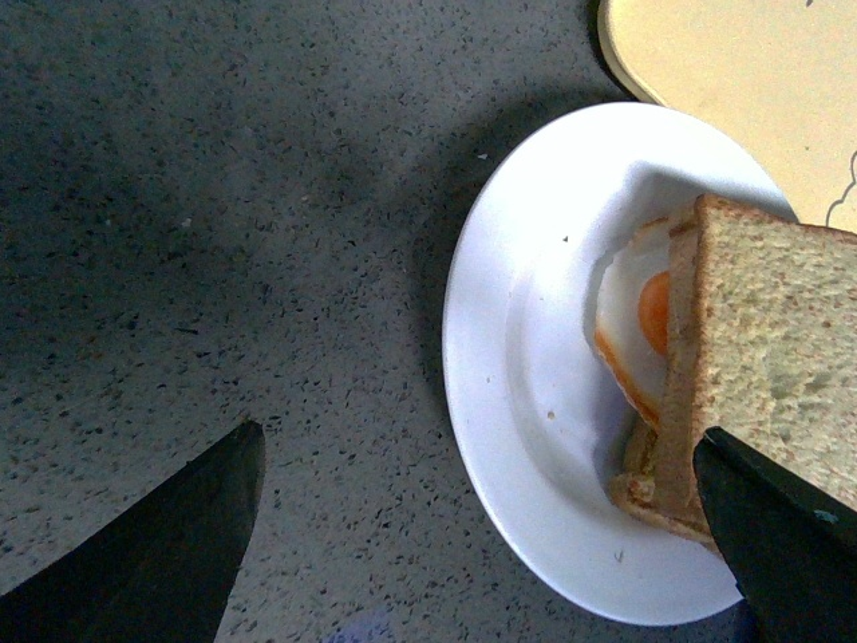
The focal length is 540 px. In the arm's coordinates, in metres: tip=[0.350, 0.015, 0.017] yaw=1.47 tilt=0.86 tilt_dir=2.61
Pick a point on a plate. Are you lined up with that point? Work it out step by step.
Plate: pixel (540, 414)
Going straight down, the gripper lands at: (329, 447)
Error right in the picture ≈ 0.083 m
Error up in the picture ≈ 0.015 m
Picture right, in the arm's axes = (cos(yaw), sin(yaw)) = (cos(1.47), sin(1.47)) = (0.101, 0.995)
Picture up, in the arm's axes = (-sin(yaw), cos(yaw)) = (-0.995, 0.101)
Move = error right * picture right + error up * picture up = 0.083 * (0.101, 0.995) + 0.015 * (-0.995, 0.101) = (-0.007, 0.084) m
Target = tip + move = (0.350, 0.015) + (-0.007, 0.084) = (0.343, 0.099) m
Distance to move = sqrt((-0.007)^2 + 0.084^2) = 0.084 m
Lined up (within 0.02 m)? 0.084 >= 0.02, so no
